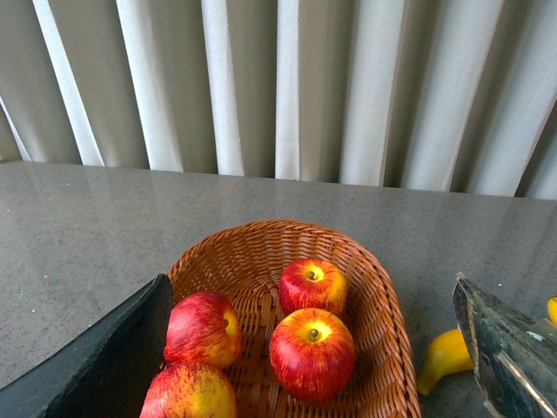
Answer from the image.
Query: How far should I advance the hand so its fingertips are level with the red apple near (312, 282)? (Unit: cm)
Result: 17.8
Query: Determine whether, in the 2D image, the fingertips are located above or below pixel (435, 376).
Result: above
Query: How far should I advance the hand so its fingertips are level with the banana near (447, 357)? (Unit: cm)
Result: 14.0
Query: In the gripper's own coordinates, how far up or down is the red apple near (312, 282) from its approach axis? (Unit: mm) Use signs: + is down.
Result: 154
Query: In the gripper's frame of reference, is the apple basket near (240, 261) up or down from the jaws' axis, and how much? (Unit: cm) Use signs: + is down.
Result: 20.0
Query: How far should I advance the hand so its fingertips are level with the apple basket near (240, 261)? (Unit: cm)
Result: 27.0
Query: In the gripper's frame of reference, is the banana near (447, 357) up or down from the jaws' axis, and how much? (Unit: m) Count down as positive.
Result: 0.215
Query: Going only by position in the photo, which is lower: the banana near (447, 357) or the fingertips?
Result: the banana near (447, 357)
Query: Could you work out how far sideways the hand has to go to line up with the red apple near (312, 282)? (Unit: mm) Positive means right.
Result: 24
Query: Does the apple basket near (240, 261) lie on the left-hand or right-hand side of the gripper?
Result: left
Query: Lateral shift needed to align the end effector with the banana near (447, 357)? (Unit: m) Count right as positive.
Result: 0.154
